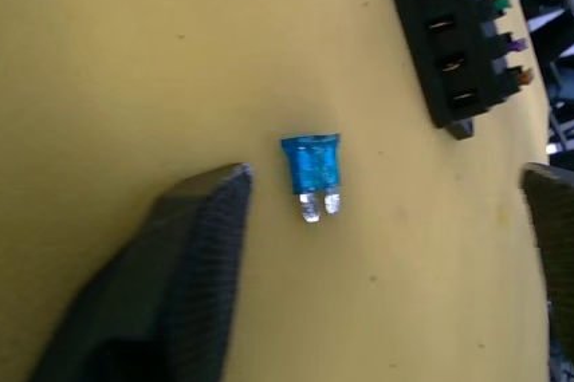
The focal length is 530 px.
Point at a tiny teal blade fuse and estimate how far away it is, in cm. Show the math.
Pixel: (310, 165)
Edge pixels: (309, 135), (314, 222)
Apparent size = sqrt((314 - 309)^2 + (222 - 135)^2) = 87 px
Actual size ≈ 2.0 cm
Distance from the camera = focal length * actual size / apparent size = 530 * 2.0 / 87 = 12.2 cm
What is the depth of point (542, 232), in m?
0.092
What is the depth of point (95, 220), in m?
0.076
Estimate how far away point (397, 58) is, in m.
0.202
